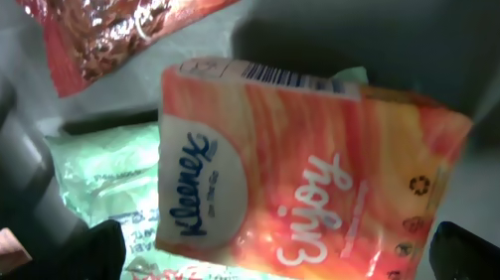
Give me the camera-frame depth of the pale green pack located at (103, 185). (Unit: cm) 12.3
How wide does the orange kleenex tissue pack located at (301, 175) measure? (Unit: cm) 7.0
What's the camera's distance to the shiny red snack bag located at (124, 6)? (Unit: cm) 9.5
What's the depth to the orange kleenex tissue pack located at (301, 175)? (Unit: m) 0.077
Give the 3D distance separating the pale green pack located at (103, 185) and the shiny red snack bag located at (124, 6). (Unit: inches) 2.7
